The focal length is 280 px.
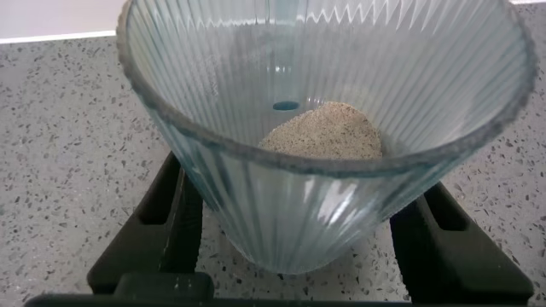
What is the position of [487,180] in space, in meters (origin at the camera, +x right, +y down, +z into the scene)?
(0.129, 0.016, 0.160)

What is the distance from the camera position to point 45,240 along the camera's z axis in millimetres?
152

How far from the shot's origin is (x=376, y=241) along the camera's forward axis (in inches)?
5.77

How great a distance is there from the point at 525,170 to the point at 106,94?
10.84 inches

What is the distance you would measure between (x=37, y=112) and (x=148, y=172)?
97 millimetres

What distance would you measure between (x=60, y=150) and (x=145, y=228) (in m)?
0.143

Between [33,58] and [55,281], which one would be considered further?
[33,58]

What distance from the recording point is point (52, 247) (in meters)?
0.150

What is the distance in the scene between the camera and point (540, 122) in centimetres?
17.6

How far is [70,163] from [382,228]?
19.1 centimetres

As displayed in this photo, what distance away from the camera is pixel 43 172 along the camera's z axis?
0.169 meters

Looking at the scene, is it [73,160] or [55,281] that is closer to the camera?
[55,281]

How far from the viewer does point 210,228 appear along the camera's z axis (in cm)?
15.2

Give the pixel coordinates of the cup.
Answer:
[324,196]

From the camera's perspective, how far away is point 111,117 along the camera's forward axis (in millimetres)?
186

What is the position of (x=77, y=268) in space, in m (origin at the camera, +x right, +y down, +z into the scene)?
(-0.101, 0.062, 0.145)

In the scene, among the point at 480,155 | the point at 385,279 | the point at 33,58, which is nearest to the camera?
the point at 385,279

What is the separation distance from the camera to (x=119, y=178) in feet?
0.547
